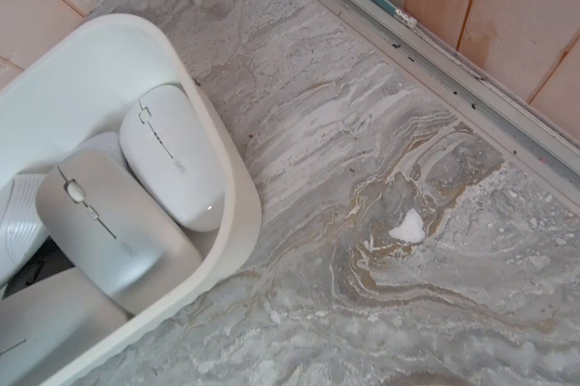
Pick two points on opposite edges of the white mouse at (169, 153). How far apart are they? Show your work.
Real span ≈ 10.4 cm
Endpoints: (141, 97), (208, 231)
Apparent span = √((208 - 141)² + (231 - 97)²) = 150 px
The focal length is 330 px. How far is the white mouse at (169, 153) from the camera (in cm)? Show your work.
Distance from the camera = focal length × real span / apparent span = 330 × 10.4 / 150 = 22.9 cm
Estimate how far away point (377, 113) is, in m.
0.225
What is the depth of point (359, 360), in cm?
21.0
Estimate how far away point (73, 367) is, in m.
0.173
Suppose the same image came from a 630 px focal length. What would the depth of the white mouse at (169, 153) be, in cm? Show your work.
Distance from the camera = focal length × real span / apparent span = 630 × 10.4 / 150 = 43.7 cm
